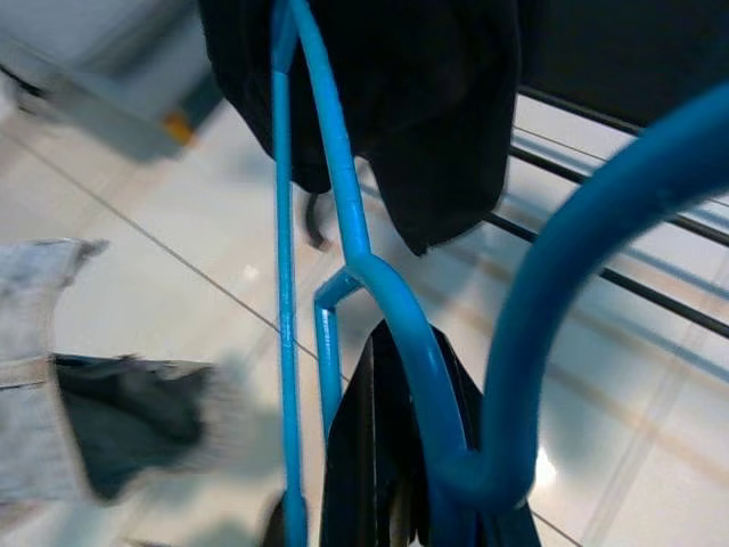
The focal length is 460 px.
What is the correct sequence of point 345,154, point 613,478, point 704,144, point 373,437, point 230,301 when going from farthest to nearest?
point 230,301
point 613,478
point 345,154
point 373,437
point 704,144

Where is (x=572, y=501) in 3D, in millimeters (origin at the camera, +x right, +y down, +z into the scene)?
(299, 339, 664)

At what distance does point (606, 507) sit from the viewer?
653mm

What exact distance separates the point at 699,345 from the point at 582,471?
0.263 metres

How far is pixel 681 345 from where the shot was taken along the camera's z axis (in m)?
0.714

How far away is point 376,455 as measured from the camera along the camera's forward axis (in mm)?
68

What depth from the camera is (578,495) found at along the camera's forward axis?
66.6 centimetres

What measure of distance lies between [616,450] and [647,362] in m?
0.147

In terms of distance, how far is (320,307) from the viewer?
12.8 centimetres

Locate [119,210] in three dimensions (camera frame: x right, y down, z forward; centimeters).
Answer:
(-60.0, -13.9, 112.2)

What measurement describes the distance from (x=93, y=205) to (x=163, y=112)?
0.331 metres

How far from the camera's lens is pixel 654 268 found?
741 millimetres

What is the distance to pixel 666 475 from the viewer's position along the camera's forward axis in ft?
2.145

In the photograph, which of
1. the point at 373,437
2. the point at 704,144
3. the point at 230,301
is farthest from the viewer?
the point at 230,301

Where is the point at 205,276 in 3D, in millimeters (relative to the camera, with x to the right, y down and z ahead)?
(-340, 19, 985)

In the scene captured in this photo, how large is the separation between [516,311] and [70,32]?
1.049 m

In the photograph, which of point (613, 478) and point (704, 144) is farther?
point (613, 478)

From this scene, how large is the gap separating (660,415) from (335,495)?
2.572ft

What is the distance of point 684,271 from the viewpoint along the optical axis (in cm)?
73.5

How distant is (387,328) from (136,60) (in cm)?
99.2

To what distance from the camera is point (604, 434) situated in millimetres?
694

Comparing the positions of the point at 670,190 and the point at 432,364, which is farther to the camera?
the point at 432,364
